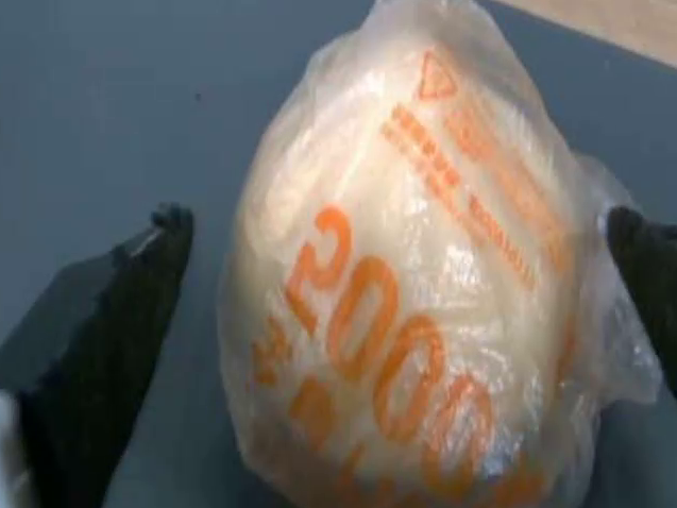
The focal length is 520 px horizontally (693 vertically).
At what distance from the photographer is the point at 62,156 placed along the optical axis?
0.16 metres

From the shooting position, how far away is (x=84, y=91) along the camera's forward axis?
0.17 m

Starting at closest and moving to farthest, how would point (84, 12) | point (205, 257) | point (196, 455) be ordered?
point (196, 455)
point (205, 257)
point (84, 12)

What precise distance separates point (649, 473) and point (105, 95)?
0.17 m

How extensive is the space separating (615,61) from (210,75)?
0.446 ft

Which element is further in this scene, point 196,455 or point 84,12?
point 84,12

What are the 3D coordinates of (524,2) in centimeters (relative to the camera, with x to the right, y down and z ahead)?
(6.9, -7.0, 18.4)

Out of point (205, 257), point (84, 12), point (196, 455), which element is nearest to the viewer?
point (196, 455)

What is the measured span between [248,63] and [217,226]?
52 millimetres

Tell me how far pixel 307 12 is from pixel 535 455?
0.459ft

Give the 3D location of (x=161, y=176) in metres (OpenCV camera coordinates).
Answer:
(-0.053, -0.017, 0.156)

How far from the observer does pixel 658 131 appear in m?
0.15

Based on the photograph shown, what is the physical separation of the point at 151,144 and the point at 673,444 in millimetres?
153

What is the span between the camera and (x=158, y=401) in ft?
0.41

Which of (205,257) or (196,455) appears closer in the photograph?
(196,455)

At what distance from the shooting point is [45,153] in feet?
0.53

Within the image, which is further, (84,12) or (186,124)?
(84,12)

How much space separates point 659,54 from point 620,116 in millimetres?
31

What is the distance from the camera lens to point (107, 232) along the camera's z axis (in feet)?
0.48

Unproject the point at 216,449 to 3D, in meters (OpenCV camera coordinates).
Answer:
(-0.027, 0.033, 0.119)

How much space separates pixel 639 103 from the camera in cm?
15.7

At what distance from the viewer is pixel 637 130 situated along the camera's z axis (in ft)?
0.50

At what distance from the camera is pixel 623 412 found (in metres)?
0.12
